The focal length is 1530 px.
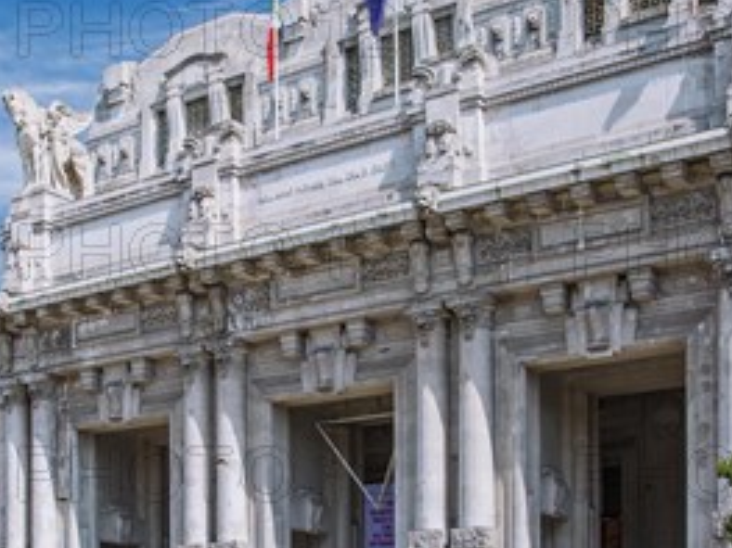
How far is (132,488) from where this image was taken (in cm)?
5422

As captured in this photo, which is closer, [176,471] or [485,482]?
[485,482]

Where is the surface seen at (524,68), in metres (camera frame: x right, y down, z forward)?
(4.50, -5.85, 44.14)

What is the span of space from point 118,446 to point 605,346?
21351mm

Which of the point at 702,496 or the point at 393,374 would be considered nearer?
the point at 702,496

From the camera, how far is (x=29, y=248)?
5431cm

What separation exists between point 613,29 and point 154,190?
15.9m

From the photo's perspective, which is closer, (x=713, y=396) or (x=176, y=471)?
(x=713, y=396)

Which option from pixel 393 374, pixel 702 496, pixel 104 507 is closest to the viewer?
pixel 702 496

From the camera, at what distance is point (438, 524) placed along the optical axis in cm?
4062

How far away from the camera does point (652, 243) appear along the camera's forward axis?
125 feet

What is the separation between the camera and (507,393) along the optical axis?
133ft

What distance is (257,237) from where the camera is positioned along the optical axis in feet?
151

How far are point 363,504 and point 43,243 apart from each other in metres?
15.2

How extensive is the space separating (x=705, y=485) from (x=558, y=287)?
6.34 meters

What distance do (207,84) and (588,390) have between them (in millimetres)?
19660

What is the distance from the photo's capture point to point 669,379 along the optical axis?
140ft

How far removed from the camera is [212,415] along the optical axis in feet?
155

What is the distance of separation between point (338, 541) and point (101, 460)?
378 inches

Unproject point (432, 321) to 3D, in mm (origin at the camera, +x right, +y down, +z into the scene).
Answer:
(1800, 1288, 41654)

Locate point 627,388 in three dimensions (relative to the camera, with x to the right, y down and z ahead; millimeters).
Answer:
(7388, 3240, 43712)

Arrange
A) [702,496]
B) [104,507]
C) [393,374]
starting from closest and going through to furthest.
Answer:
[702,496] → [393,374] → [104,507]

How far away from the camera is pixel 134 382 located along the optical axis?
49808mm
